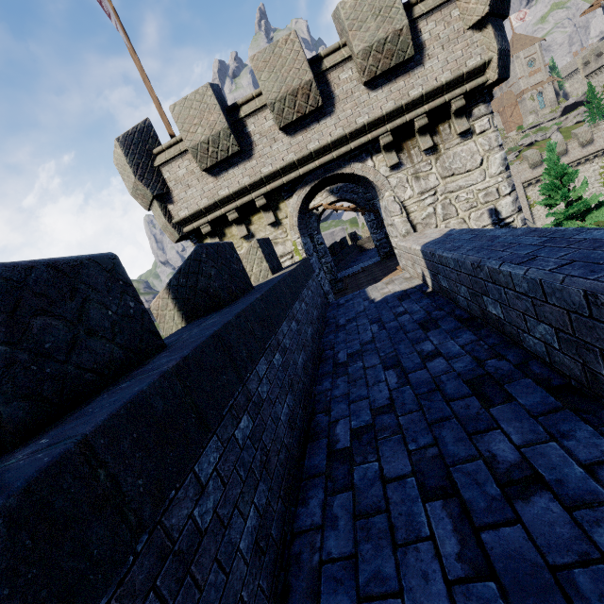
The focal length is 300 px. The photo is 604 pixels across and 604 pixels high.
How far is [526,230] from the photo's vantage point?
3.98 m

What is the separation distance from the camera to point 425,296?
21.4ft

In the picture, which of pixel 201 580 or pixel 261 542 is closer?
pixel 201 580

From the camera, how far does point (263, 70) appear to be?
25.8ft

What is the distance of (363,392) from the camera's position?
3.94 m

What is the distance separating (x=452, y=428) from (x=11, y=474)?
117 inches

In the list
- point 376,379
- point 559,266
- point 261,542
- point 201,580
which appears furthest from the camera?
point 376,379

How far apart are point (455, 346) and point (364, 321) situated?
2746 millimetres

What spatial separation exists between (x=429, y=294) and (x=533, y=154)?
4659cm

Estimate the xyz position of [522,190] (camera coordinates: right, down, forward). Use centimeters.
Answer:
(2973, -1509, 4075)

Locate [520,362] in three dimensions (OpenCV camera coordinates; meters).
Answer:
(2.33, 0.65, 3.22)

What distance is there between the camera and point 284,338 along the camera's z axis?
14.0ft

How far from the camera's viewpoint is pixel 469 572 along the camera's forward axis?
1.71 m

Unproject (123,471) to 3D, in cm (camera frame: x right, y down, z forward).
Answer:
(-80, 76, 136)

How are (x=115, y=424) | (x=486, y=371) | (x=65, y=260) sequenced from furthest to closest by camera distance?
1. (x=486, y=371)
2. (x=65, y=260)
3. (x=115, y=424)

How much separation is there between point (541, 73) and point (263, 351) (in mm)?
102700

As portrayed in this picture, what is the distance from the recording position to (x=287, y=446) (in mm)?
3023

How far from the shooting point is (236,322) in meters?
3.01

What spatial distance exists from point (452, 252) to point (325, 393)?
9.39 ft

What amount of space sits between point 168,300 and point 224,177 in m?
5.87

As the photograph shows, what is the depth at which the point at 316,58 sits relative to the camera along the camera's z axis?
8125mm

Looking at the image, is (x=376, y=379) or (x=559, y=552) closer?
(x=559, y=552)

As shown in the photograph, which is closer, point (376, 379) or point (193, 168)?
point (376, 379)
